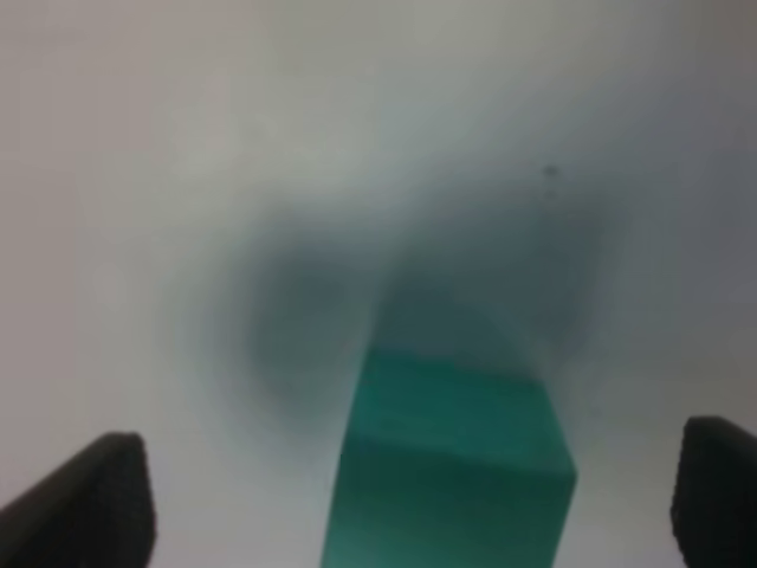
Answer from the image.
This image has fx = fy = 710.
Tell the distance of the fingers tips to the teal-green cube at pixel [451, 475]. approx. 0.9 centimetres
